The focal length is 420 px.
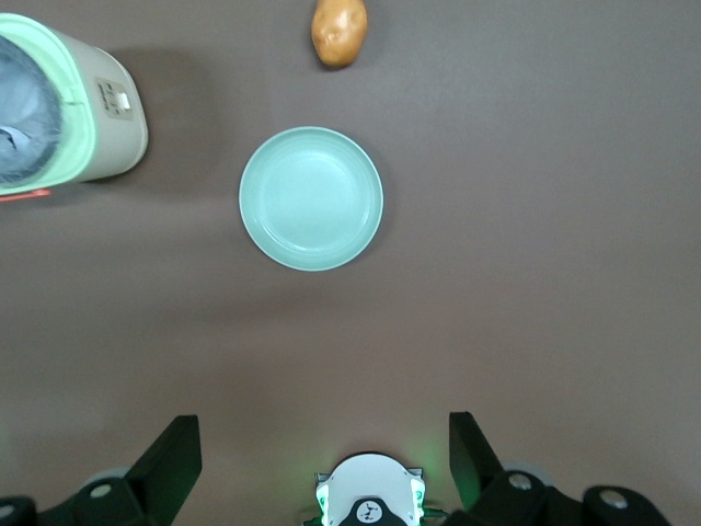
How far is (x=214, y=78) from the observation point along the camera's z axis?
55.8 cm

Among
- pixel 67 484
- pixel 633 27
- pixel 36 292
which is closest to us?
pixel 633 27

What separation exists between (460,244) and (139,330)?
50.7cm

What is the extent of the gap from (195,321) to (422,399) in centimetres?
38.1

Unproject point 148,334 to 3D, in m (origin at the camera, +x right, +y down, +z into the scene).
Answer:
(-0.321, 0.110, 0.652)

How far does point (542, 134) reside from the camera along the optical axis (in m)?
0.580

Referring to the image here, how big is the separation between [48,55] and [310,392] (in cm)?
54.1

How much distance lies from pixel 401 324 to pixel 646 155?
16.72 inches

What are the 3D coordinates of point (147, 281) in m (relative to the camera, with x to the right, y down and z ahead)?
(-0.312, 0.026, 0.629)

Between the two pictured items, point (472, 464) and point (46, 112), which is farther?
point (46, 112)

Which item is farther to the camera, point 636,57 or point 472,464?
point 636,57

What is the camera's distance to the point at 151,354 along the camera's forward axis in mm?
661

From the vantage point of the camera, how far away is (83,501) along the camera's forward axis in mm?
91

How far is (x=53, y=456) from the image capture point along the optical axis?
710mm

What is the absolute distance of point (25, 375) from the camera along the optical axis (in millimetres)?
669

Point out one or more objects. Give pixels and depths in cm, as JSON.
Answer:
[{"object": "pale button", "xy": [122, 101], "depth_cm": 49.3}]

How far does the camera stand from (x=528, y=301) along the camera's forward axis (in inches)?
25.37

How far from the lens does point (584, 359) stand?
0.672 m
